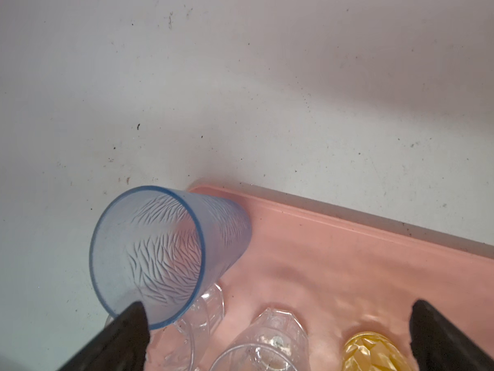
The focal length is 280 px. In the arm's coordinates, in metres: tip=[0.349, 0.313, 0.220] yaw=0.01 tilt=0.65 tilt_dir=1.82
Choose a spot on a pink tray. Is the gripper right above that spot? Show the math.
Pink tray: at (340, 271)
Going straight down, the gripper lands at: (312, 245)
Gap right in the picture ≈ 0.028 m
Gap up in the picture ≈ -0.024 m
Picture right, in the arm's axes = (cos(yaw), sin(yaw)) = (cos(0.01), sin(0.01)) = (1.000, 0.010)
Picture up, in the arm's axes = (-sin(yaw), cos(yaw)) = (-0.010, 1.000)
Move = gap right · picture right + gap up · picture up = 0.028 · (1.000, 0.010) + (-0.024) · (-0.010, 1.000) = (0.028, -0.024) m
Target = tip + move = (0.349, 0.313) + (0.028, -0.024) = (0.377, 0.289) m
Distance to move = √(0.028² + (-0.024)²) = 0.037 m
Lined up (within 0.02 m)? 0.037 ≥ 0.02, so no
